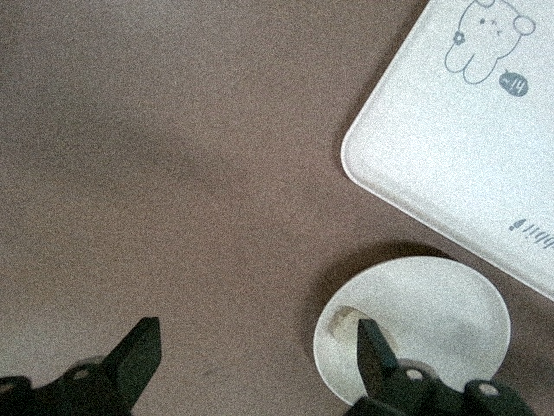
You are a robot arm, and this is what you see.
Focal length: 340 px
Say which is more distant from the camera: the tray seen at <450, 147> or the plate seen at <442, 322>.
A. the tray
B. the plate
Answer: B
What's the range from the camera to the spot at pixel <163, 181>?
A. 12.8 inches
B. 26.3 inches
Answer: A
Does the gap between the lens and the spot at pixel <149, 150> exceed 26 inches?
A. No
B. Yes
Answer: A
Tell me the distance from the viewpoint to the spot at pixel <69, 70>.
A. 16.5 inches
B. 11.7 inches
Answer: B
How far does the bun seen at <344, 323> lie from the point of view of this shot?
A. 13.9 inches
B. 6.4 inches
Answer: A
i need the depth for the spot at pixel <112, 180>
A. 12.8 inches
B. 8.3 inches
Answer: A
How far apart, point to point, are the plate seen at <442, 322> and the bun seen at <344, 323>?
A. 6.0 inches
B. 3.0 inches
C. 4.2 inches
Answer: C
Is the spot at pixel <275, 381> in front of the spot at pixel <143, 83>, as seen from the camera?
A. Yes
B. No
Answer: B
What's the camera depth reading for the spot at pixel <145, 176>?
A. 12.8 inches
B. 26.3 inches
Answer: A
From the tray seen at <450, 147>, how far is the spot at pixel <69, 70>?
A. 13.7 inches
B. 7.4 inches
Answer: A
